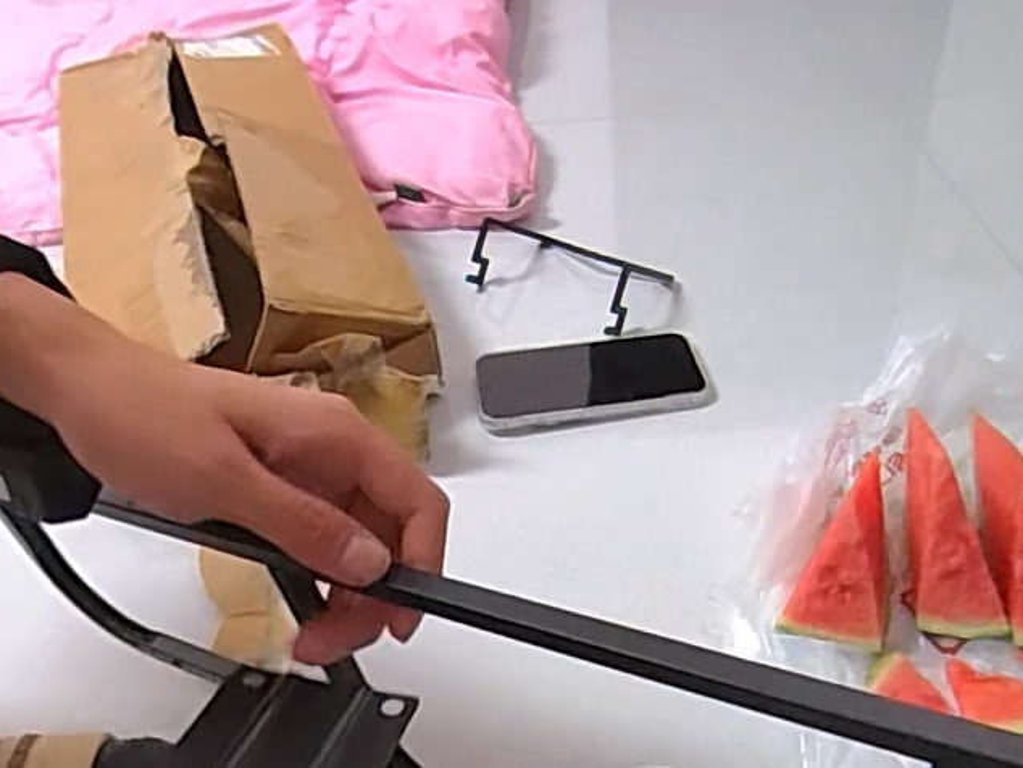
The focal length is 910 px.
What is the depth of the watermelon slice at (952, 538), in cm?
46.9
